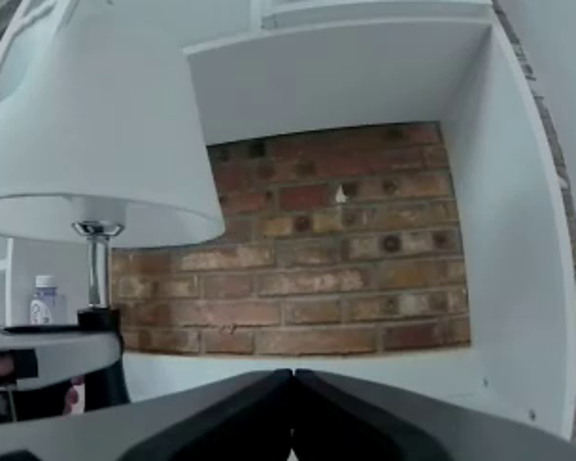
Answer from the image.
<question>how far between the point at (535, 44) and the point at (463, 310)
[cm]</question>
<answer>66.9 cm</answer>
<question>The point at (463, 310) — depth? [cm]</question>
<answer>48.4 cm</answer>
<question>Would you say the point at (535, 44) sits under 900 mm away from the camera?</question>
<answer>yes</answer>
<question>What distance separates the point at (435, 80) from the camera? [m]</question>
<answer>0.380 m</answer>
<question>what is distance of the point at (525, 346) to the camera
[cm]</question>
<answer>26.5 cm</answer>
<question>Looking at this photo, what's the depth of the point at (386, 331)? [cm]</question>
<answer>50.6 cm</answer>
